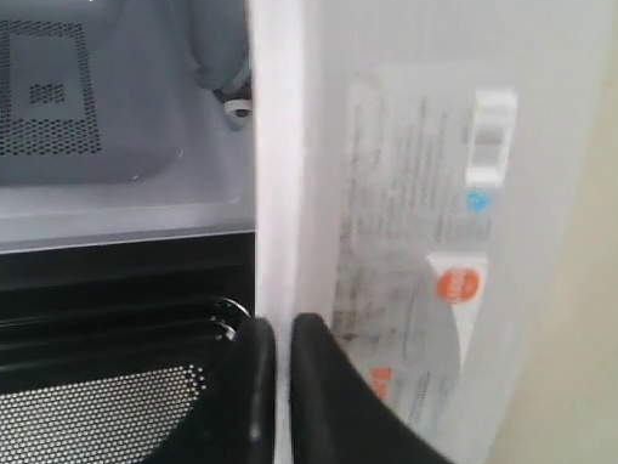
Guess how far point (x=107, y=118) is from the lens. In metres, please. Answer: 0.373
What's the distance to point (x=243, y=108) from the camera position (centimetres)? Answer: 29.9
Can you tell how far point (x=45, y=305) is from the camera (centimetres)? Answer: 27.1
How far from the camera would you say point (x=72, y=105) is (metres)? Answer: 0.376
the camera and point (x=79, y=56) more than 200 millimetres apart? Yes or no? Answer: Yes
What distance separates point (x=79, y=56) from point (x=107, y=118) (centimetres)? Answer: 6.6
